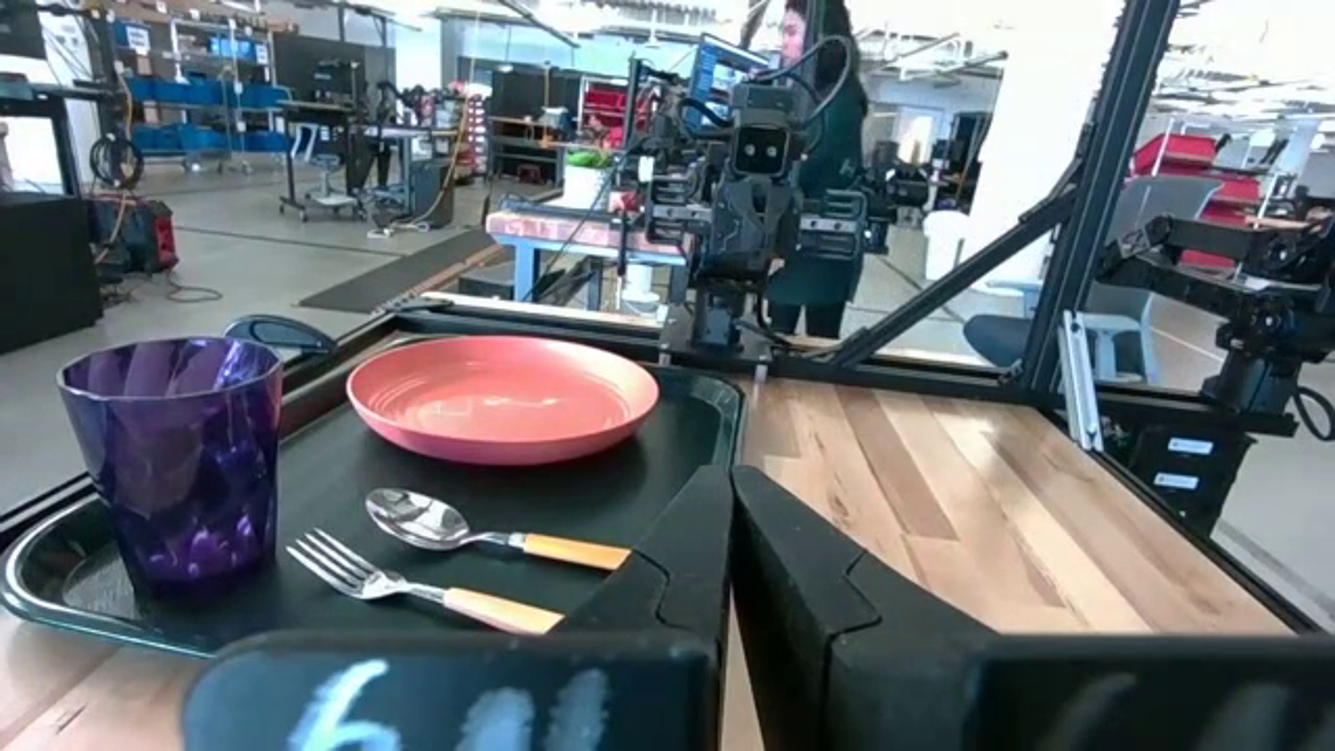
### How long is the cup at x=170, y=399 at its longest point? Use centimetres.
13.4

